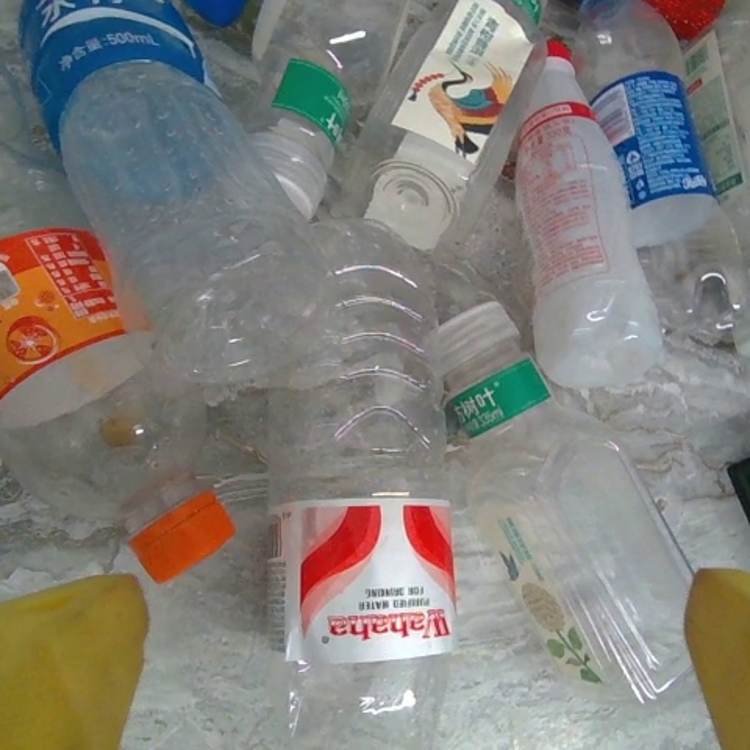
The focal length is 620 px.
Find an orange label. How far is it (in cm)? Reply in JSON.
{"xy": [27, 300], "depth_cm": 17.8}
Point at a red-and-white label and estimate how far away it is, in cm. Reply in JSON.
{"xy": [367, 578], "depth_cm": 18.7}
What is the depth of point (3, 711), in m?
0.064
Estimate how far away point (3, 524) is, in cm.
21.0
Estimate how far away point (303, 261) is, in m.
0.190
